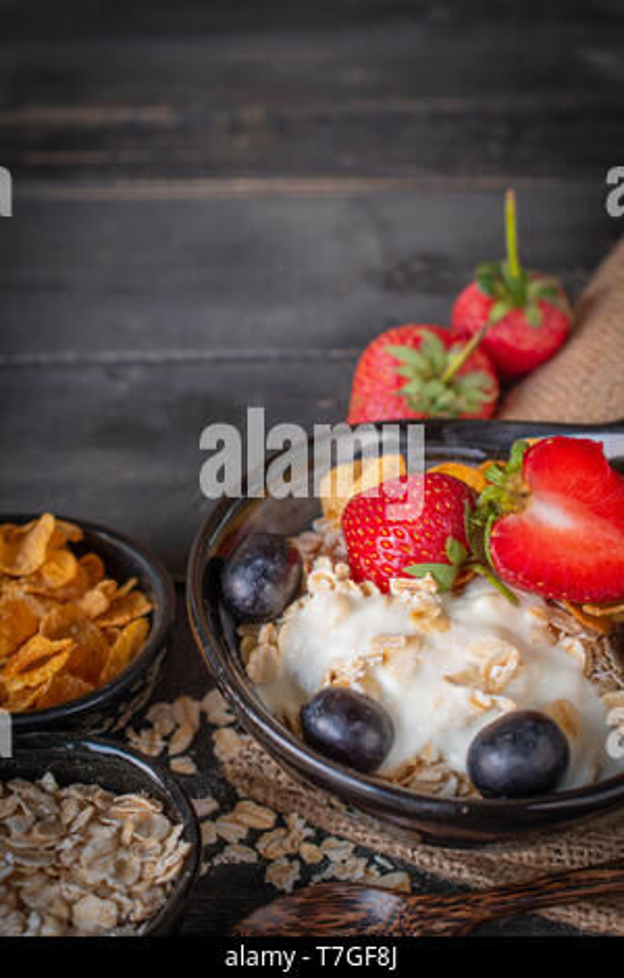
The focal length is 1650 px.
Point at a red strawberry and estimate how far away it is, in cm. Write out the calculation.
Pixel: (512, 311)
Endpoints: (508, 192), (523, 375)
Size in the image = √((523 − 508)² + (375 − 192)²) = 184 px
Physical size ≈ 4.8 cm
Depth = focal length × physical size / size in the image = 1650 × 4.8 / 184 = 43.0 cm
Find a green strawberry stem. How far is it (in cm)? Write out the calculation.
Pixel: (512, 236)
Endpoints: (508, 190), (514, 277)
Size in the image = √((514 − 508)² + (277 − 190)²) = 87 px
Physical size ≈ 2.3 cm
Depth = focal length × physical size / size in the image = 1650 × 2.3 / 87 = 43.6 cm
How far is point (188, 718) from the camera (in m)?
0.346
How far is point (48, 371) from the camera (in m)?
0.458
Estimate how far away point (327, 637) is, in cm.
30.6
